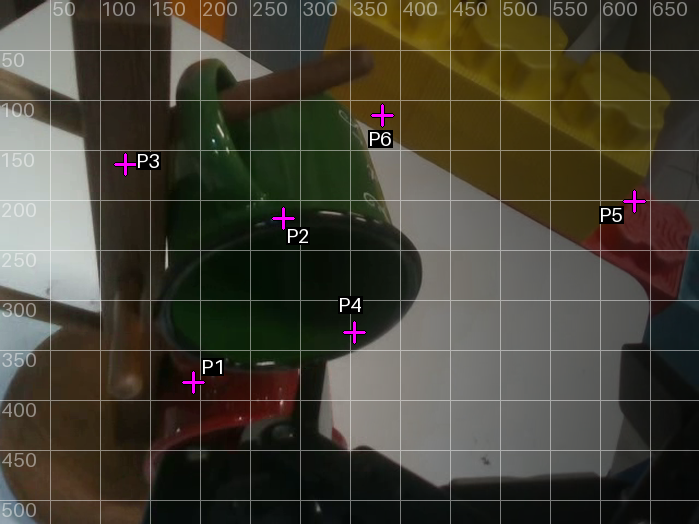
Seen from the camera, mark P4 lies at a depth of twenty-five centimetres.
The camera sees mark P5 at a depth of ninety-five centimetres.
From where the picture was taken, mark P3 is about nineteen centimetres away.
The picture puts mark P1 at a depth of twenty-nine centimetres.
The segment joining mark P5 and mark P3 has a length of ninety centimetres.
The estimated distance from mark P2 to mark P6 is seventy-six centimetres.
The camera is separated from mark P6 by ninety-two centimetres.
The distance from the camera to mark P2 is nineteen centimetres.
